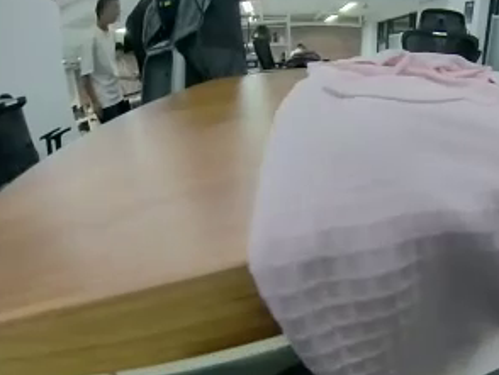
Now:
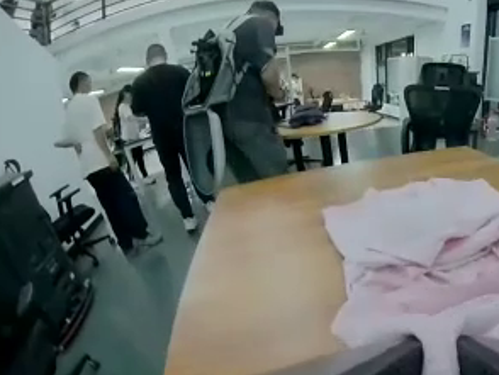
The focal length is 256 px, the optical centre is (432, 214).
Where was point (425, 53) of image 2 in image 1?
hidden
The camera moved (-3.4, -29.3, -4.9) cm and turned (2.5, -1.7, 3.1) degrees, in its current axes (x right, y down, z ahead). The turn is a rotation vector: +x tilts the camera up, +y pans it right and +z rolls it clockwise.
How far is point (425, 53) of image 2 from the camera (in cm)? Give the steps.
Match in image 1: hidden, so can't triangulate
Depth by eye ≈ 569.9 cm
